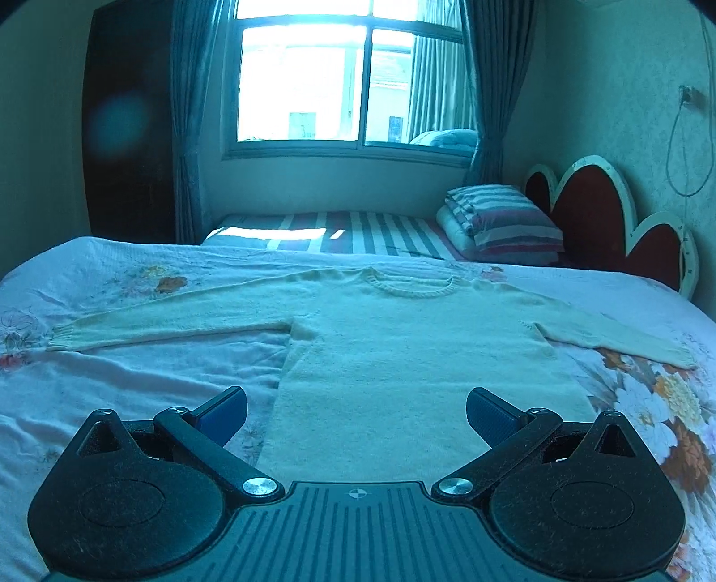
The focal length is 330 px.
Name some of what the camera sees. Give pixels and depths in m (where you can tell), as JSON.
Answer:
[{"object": "floral bedspread", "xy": [112, 381], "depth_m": 0.314}, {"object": "dark wardrobe", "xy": [130, 134], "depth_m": 1.628}, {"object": "window", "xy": [345, 81]}, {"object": "cream knit sweater", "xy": [403, 354], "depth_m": 0.412}, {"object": "red scalloped headboard", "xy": [595, 215], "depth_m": 1.337}, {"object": "striped mattress", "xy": [340, 233], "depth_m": 1.730}]

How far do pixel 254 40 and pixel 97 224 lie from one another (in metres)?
1.748

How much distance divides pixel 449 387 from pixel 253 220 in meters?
1.834

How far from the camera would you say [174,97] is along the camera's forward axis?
1485 millimetres

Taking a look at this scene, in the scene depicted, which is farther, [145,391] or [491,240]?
[491,240]

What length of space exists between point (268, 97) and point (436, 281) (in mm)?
1953

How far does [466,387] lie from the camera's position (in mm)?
360

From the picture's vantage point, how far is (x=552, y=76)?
1535 millimetres

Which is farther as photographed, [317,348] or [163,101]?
[163,101]

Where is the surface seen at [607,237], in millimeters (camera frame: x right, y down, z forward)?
(1197, -354, 1273)

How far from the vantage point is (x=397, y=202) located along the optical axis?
2.112 meters

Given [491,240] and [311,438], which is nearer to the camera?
[311,438]

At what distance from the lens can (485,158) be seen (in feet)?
6.208

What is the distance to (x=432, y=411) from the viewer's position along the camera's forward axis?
0.327m

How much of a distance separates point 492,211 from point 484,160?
2.174ft

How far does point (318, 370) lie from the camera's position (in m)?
0.374

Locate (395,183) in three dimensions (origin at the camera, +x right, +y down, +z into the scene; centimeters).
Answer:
(22.7, -82.0, 204.7)

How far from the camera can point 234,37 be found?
1.494 metres
